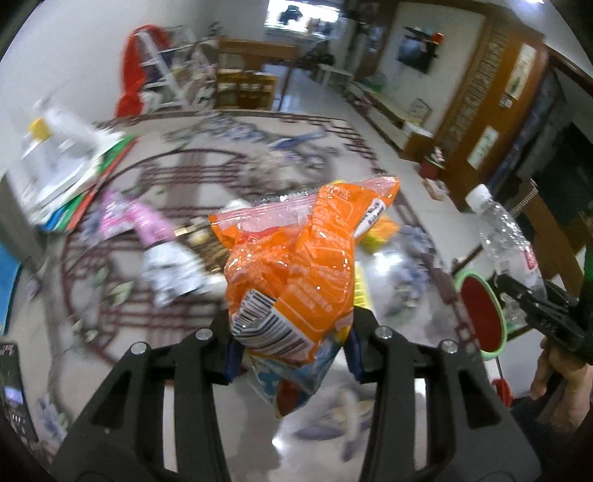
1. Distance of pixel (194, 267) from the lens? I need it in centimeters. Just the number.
23.4
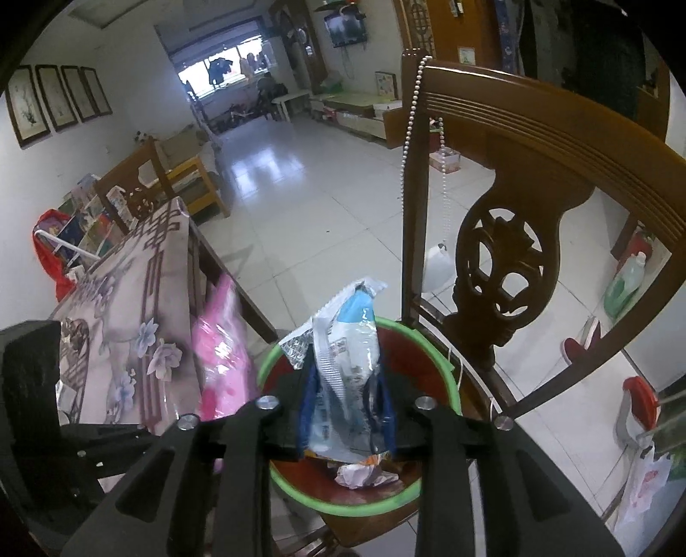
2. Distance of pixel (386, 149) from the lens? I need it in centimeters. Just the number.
216.5
